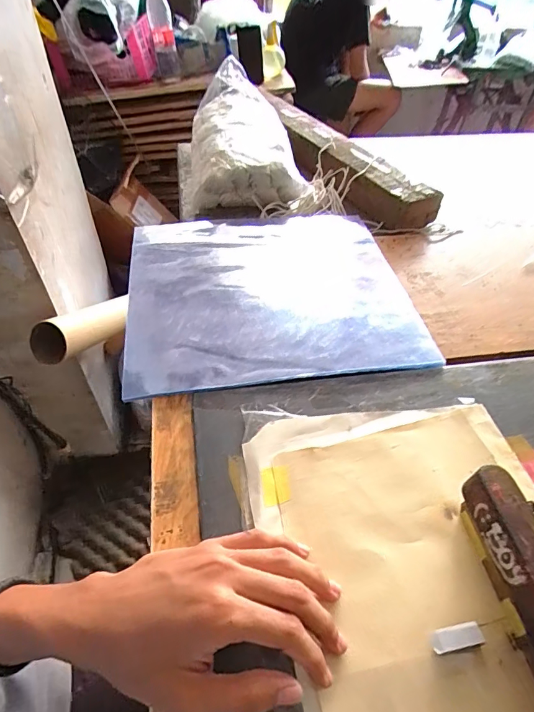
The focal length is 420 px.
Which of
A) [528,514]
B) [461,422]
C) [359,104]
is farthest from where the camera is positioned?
[359,104]

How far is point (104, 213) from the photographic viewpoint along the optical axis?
4.171ft

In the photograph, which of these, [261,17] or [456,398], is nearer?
[456,398]

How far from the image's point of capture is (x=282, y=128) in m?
0.757

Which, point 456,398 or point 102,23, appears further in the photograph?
point 102,23

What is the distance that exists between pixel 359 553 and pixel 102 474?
107.4 centimetres

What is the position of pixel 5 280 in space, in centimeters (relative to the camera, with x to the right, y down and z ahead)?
(-48.9, -14.1, 78.6)

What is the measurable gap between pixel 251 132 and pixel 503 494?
613mm

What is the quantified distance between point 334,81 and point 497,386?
241.1 centimetres

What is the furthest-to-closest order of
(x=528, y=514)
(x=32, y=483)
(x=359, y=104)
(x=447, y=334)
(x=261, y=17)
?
1. (x=359, y=104)
2. (x=261, y=17)
3. (x=32, y=483)
4. (x=447, y=334)
5. (x=528, y=514)

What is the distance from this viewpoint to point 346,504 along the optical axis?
0.316m

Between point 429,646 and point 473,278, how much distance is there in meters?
0.421

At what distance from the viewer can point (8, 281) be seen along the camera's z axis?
789mm

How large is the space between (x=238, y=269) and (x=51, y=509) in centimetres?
99.6

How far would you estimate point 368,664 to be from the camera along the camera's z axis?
0.254 m

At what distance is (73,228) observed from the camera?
3.427 ft

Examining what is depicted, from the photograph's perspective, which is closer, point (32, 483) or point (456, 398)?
point (456, 398)

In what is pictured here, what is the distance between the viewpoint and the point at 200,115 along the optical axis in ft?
2.507

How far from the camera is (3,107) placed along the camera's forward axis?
71.0cm

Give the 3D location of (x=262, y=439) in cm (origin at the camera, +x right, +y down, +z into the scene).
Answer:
(-0.4, 6.9, 34.9)

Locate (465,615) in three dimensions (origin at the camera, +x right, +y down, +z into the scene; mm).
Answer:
(129, 169, 274)

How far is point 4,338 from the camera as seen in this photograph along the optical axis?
0.883 meters

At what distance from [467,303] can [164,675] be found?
1.524ft
